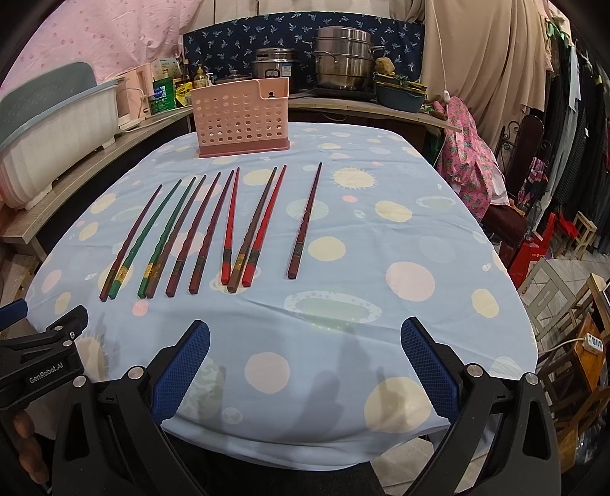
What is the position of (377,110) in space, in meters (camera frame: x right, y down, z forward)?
(0.262, -0.538, 0.724)

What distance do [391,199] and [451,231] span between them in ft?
0.298

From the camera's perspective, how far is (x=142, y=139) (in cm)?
45.2

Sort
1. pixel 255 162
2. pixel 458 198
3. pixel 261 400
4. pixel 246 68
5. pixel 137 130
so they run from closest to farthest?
pixel 261 400, pixel 458 198, pixel 255 162, pixel 137 130, pixel 246 68

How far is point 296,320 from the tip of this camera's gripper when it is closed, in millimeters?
43

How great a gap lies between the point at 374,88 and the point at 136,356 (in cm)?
117.9

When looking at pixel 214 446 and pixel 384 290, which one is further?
pixel 384 290

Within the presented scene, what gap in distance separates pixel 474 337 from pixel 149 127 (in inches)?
31.97

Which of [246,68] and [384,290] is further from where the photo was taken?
[246,68]

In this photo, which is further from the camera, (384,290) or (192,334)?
(384,290)

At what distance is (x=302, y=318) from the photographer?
6.75 inches

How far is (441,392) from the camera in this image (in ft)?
0.216

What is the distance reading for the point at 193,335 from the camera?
0.309ft

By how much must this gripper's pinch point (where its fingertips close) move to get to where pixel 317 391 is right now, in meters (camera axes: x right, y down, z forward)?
(0.006, 0.048, 0.002)

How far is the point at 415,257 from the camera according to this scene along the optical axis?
216 millimetres

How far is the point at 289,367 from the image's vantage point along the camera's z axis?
0.144 meters

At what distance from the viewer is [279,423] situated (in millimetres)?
116

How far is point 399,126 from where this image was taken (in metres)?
0.845

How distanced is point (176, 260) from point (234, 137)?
0.295 meters

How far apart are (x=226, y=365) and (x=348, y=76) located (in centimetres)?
111.4

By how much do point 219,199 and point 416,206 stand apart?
0.853ft

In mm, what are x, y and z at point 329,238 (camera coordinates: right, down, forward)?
(23, -18, 235)

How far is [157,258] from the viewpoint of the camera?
8.39 inches

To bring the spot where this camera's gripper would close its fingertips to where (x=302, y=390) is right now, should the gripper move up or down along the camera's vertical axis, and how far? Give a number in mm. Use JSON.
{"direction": "down", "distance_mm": 48}

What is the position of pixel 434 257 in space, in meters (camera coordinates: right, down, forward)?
(0.130, 0.001, 0.216)

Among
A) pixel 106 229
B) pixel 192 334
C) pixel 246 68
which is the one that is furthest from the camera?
pixel 246 68

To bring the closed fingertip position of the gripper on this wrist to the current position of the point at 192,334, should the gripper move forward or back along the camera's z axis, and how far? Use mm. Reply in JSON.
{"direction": "back", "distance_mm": 35}
